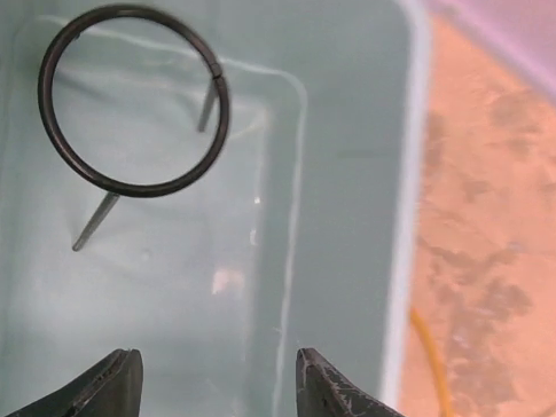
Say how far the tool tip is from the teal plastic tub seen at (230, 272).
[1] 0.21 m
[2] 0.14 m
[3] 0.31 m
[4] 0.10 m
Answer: 1
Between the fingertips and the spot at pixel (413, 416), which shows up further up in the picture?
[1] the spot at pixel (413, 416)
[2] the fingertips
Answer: 2
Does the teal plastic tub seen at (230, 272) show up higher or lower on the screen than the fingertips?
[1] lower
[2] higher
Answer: 2
